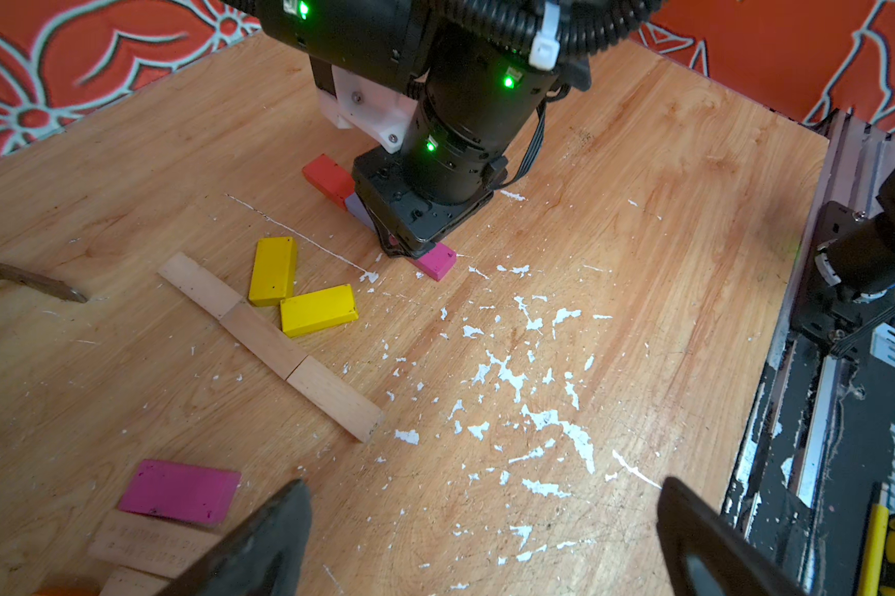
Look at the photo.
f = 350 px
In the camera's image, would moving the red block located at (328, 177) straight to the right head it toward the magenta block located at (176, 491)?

no

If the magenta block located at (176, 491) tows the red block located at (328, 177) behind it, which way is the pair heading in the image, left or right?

left

